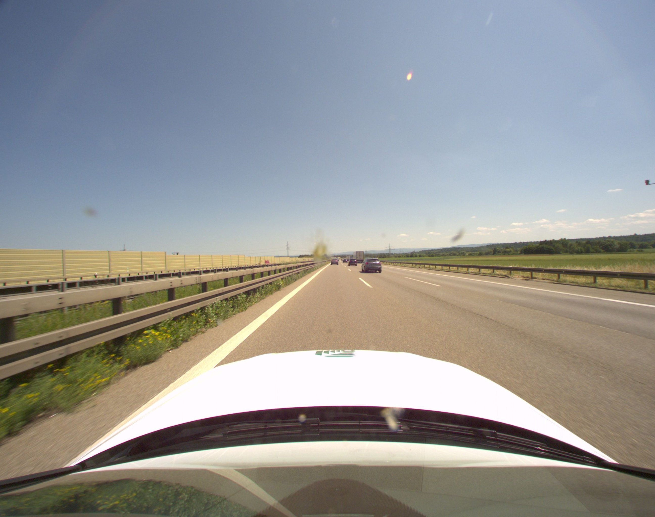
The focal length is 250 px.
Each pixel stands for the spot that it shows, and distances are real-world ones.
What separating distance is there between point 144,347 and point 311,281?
12776 millimetres

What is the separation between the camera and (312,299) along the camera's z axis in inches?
366

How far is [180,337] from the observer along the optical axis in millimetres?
4496

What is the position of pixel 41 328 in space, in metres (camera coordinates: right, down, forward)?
(-4.27, 1.04, 3.60)

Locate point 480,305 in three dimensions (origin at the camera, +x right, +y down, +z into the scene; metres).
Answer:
(4.61, 1.49, 7.62)

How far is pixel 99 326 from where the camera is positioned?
128 inches

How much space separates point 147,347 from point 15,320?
4.48ft

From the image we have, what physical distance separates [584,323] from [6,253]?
36546 mm

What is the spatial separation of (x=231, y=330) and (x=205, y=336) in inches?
21.9

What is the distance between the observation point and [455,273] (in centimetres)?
2387

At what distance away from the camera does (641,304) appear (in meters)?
7.46

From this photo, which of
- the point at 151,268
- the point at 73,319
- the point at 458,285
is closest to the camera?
the point at 73,319

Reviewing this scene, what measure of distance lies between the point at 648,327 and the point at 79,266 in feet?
132

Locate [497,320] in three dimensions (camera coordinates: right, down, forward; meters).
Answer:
(3.93, 1.49, 5.83)

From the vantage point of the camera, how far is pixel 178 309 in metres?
4.91

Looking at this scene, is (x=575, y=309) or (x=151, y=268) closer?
(x=575, y=309)

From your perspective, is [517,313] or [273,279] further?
[273,279]

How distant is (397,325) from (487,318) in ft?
7.98

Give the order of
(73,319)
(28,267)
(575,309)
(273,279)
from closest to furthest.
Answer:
(73,319) → (575,309) → (273,279) → (28,267)

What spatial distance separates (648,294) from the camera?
9393 millimetres

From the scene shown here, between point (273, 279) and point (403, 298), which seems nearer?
point (403, 298)

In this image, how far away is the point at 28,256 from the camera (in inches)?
872

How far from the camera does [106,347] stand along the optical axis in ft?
10.8
